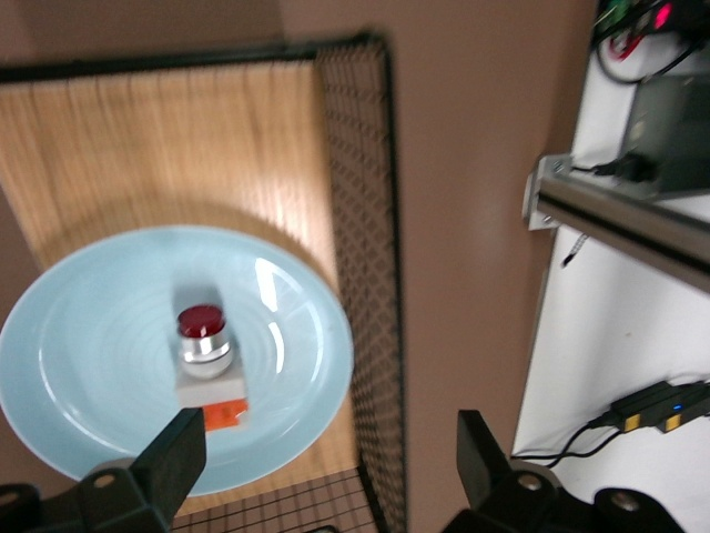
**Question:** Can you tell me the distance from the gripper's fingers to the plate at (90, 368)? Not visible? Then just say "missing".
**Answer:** About 0.158 m from the plate at (90, 368).

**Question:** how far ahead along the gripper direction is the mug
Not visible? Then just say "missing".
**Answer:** missing

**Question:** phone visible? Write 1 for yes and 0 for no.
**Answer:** 0

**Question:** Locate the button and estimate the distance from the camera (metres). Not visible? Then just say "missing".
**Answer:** (205, 353), 0.226 m

